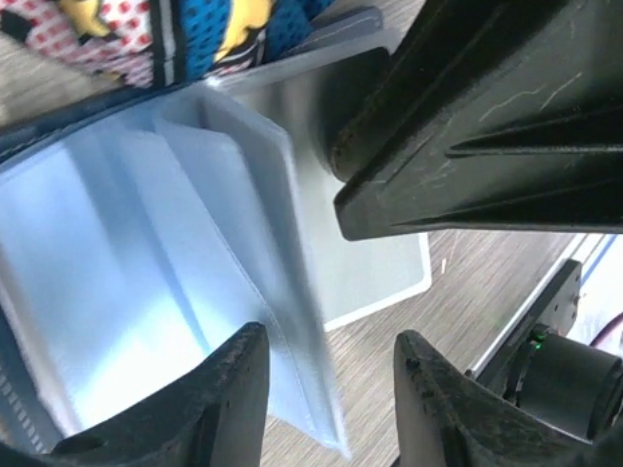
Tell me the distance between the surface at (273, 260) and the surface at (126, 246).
0.039 m or so.
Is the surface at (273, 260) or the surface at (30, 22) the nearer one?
The surface at (30, 22), by the look of it.
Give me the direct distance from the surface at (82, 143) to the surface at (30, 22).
That's roughly 0.027 m.
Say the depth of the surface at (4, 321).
Its depth is about 0.135 m.
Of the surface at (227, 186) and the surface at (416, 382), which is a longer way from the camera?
I'd go with the surface at (227, 186).
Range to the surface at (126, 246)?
Roughly 0.149 m.
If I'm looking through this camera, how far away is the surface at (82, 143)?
It's 0.134 m away.
